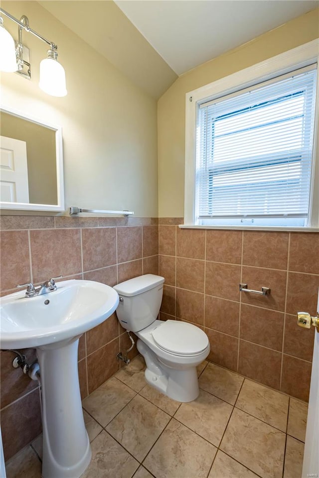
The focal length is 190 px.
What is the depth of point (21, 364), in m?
0.936
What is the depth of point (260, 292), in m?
1.365
